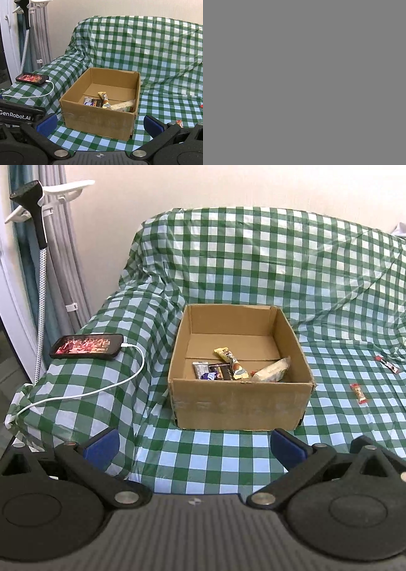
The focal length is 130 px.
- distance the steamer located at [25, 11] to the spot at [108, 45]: 63.6 cm
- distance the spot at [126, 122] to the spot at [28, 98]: 36.5 cm
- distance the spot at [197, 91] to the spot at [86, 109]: 69.5 cm
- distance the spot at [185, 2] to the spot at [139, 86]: 73.4 cm
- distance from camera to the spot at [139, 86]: 56.7 cm
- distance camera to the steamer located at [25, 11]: 71.7 cm
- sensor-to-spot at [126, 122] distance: 41.8 cm
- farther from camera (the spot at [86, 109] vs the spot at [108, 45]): the spot at [108, 45]
